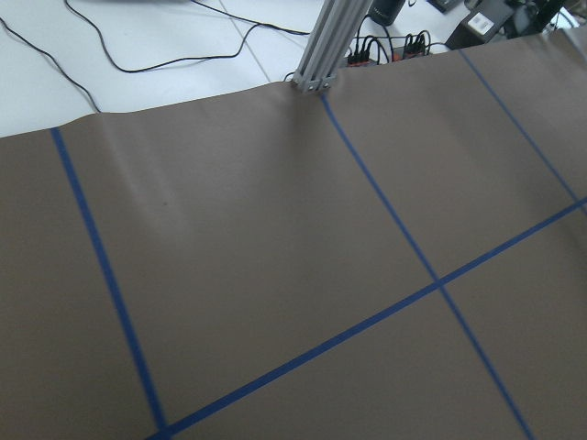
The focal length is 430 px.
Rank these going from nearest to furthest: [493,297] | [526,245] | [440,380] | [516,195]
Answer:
[440,380], [493,297], [526,245], [516,195]

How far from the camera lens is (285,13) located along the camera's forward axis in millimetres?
958

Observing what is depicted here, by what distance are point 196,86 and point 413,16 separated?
2.120 ft

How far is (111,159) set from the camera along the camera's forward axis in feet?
1.790

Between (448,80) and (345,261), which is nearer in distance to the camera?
(345,261)

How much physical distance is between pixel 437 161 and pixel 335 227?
0.824ft

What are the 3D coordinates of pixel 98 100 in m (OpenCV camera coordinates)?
(-0.324, -0.202, 0.708)

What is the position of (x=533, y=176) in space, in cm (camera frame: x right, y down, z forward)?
(44.5, -8.4, 78.8)

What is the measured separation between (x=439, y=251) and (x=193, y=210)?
1.199 feet

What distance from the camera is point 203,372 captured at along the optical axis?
463 millimetres

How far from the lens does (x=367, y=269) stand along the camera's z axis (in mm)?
587

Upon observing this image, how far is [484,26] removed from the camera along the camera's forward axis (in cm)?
105.7

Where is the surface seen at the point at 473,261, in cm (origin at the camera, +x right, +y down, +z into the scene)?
(27.5, 6.1, 65.1)

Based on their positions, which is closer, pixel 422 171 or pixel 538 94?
pixel 422 171

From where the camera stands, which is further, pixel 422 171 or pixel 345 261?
pixel 422 171

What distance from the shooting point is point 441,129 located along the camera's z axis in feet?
2.526

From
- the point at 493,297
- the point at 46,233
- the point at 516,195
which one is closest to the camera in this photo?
the point at 46,233

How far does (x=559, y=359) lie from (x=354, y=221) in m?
0.359

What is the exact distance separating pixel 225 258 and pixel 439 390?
1.040 ft

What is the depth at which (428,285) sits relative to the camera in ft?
1.984

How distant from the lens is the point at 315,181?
2.065 ft

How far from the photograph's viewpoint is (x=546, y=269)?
2.259 feet

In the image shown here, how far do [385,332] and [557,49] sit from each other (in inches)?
36.11
